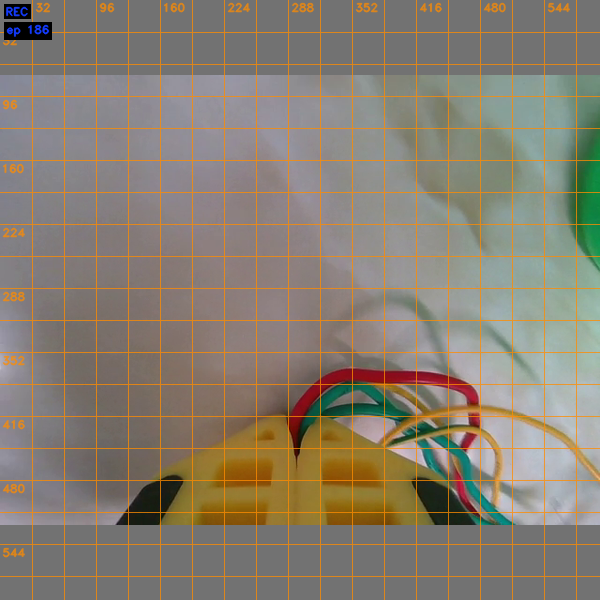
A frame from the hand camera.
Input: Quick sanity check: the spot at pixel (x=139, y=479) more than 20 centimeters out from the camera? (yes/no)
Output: No
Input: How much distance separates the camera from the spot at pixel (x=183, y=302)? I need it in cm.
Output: 7.8 centimeters
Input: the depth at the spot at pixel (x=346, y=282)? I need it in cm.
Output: 9.2 centimeters
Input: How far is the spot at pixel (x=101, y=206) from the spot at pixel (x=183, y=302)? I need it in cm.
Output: 2.4 centimeters
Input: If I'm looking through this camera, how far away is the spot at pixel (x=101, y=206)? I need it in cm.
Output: 6.8 centimeters
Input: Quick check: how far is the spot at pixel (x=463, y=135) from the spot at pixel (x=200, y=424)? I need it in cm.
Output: 9.8 centimeters
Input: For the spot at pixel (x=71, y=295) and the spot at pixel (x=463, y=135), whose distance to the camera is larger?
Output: The spot at pixel (x=463, y=135)
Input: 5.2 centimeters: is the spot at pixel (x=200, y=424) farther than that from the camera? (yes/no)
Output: Yes
